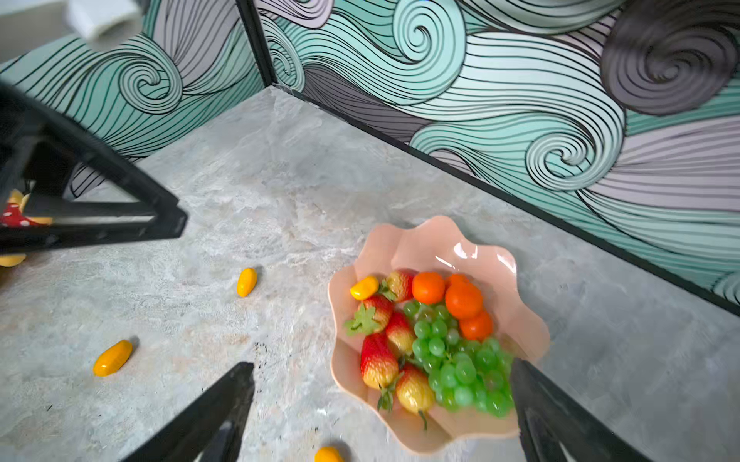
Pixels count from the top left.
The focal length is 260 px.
Q1. For someone facing the lens head-on, which arm, left or right, could reach the small yellow-orange oval fruit at x=114, y=357 without crossing their body?
A1. right

Q2. Suppose the small yellow-orange oval fruit at x=114, y=357 stays put and the little yellow fruit at x=248, y=278 is blown toward it. Would the little yellow fruit at x=248, y=278 drift to the right in the photo?
A2. no

Q3. Panning which way, left or right, would bring the little yellow fruit at x=248, y=278 through the centre of the view before it exits?
A3. left

